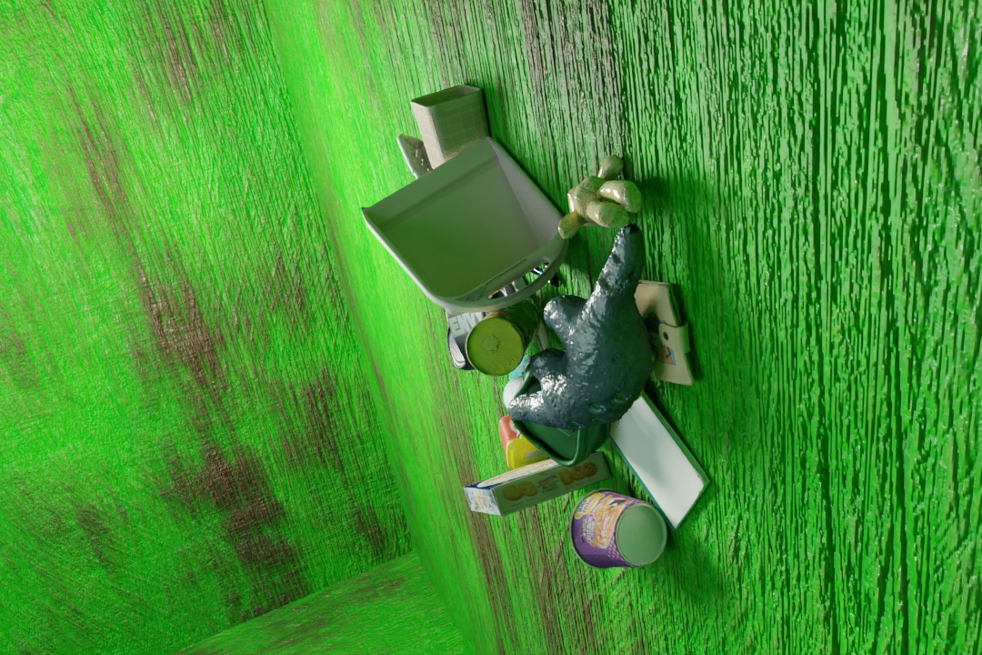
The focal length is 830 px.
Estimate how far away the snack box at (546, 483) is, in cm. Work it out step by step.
Opposite edges: (469, 506), (606, 460)
Actual size parallel to the image plane: about 22.1 cm
Size in the image = sqrt((606 - 469)^2 + (506 - 460)^2) = 145 px
Depth = focal length * actual size / size in the image = 830 * 22.1 / 145 = 126.5 cm
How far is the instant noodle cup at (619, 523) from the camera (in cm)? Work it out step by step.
Opposite edges: (570, 529), (667, 529)
Actual size parallel to the image plane: about 13.0 cm
Size in the image = 667 - 570 = 97 px
Depth = focal length * actual size / size in the image = 830 * 13.0 / 97 = 111.2 cm
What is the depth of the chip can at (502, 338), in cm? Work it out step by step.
Opposite edges: (530, 299), (486, 374)
Actual size parallel to the image plane: about 11.3 cm
Size in the image = sqrt((530 - 486)^2 + (374 - 299)^2) = 87 px
Depth = focal length * actual size / size in the image = 830 * 11.3 / 87 = 107.8 cm
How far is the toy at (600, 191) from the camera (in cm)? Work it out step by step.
Opposite edges: (563, 238), (627, 179)
Actual size parallel to the image plane: about 9.2 cm
Size in the image = sqrt((627 - 563)^2 + (238 - 179)^2) = 87 px
Depth = focal length * actual size / size in the image = 830 * 9.2 / 87 = 87.8 cm
